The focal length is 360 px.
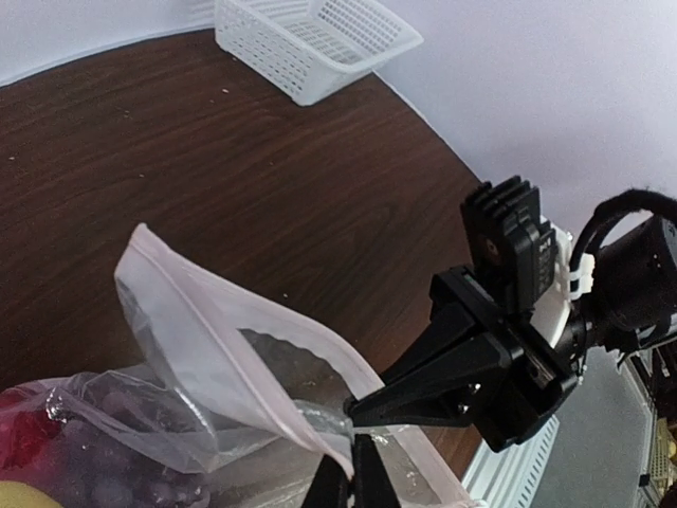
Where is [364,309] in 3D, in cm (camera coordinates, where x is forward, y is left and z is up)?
(36.8, -1.7, -4.7)

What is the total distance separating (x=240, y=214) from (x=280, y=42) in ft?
0.748

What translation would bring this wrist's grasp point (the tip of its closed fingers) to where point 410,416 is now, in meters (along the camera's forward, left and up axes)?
(0.077, -0.031, -0.025)

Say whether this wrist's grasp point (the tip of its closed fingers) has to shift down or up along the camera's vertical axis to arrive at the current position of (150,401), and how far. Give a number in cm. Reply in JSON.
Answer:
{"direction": "down", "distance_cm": 4.1}

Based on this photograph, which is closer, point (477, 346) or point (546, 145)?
point (477, 346)

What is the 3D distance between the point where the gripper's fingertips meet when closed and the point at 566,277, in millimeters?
106

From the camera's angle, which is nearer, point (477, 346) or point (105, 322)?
point (477, 346)

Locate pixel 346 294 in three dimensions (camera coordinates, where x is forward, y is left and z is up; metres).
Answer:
(0.366, 0.001, -0.031)

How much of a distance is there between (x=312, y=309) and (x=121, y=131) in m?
0.287

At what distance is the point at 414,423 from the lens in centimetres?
17.6

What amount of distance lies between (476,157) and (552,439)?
1.720 ft

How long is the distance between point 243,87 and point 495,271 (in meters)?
0.439

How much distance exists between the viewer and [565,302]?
14.1 cm

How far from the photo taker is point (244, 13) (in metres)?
0.361

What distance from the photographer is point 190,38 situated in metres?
0.438

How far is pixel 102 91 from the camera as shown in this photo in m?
0.326

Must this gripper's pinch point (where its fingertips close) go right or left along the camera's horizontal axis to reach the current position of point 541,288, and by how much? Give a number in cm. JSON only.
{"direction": "right", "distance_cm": 7.8}

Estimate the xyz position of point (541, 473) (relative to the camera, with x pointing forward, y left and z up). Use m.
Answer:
(0.376, -0.261, -0.282)

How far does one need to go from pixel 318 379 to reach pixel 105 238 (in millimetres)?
229

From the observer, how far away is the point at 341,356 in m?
0.158

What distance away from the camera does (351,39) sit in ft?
2.041

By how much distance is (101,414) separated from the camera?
0.634ft

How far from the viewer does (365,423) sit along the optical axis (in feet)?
0.537

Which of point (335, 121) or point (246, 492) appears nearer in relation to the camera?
point (246, 492)

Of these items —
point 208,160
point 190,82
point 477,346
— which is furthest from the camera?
point 190,82

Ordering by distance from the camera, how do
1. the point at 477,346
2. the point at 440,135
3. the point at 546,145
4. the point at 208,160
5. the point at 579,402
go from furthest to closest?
the point at 440,135
the point at 546,145
the point at 579,402
the point at 208,160
the point at 477,346

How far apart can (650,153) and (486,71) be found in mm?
334
